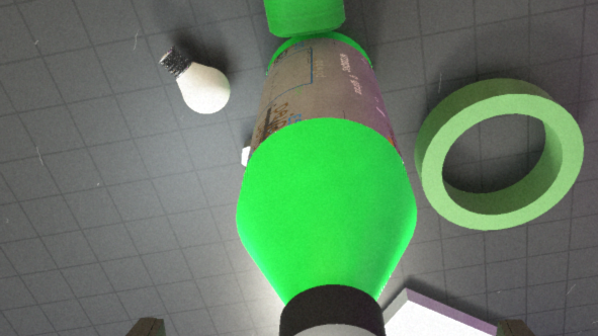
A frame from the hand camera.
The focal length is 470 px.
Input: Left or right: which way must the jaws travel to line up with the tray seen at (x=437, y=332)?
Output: right
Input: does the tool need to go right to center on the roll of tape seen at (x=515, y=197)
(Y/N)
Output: Y
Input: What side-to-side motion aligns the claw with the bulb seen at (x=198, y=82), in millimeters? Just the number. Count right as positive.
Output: -75
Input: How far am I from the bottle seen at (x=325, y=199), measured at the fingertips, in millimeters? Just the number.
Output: 38
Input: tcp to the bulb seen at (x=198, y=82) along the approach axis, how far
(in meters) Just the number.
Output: 0.152
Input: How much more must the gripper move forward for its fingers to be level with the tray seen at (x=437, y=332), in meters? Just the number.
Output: 0.209
